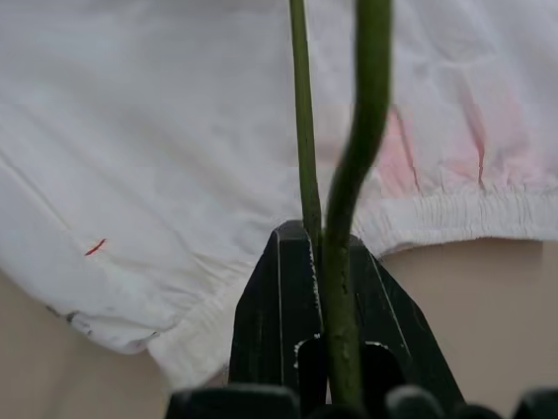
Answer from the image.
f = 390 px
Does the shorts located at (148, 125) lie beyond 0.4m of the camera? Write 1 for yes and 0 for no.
0
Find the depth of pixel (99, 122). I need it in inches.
~7.9in
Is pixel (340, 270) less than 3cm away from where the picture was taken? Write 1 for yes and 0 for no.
0
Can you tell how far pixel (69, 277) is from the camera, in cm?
~15.5cm
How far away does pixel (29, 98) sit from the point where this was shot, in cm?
~19.7cm
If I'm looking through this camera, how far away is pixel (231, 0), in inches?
~9.2in
